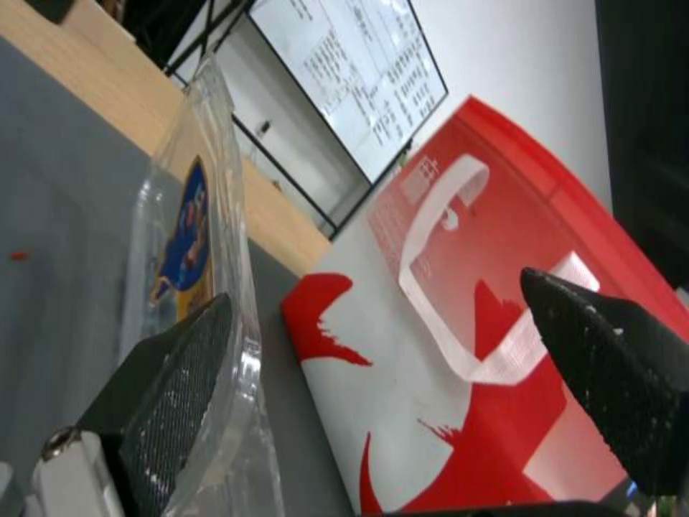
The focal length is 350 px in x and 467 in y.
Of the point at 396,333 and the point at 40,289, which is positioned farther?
the point at 396,333

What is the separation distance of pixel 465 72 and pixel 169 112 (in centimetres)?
278.4

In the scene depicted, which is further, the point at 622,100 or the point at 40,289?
the point at 622,100

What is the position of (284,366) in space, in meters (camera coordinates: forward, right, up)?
(0.370, -0.063, -0.081)

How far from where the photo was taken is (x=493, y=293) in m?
0.265

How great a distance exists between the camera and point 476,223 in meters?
0.284

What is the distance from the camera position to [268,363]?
351mm

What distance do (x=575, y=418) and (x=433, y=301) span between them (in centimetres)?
11.5

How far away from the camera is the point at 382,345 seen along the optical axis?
320 mm

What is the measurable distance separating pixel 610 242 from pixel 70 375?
0.339 m

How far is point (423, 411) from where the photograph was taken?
0.289 meters

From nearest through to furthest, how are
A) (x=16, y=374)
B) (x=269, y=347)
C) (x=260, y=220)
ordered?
(x=16, y=374) < (x=269, y=347) < (x=260, y=220)

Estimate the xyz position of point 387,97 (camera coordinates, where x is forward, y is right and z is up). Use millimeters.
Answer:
(2745, 335, 989)

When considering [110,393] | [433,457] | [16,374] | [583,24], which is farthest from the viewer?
[583,24]

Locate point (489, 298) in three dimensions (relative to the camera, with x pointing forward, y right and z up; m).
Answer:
(0.266, 0.111, -0.019)

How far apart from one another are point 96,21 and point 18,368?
439 mm

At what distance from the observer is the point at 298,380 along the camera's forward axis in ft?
1.237

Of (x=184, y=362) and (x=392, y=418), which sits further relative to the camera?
(x=392, y=418)

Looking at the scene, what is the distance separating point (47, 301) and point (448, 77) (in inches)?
117.77

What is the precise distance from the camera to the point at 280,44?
247.1 centimetres

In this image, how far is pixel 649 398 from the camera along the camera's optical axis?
0.071m

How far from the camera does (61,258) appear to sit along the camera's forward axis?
0.221 m

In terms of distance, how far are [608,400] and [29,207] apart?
30.8 cm
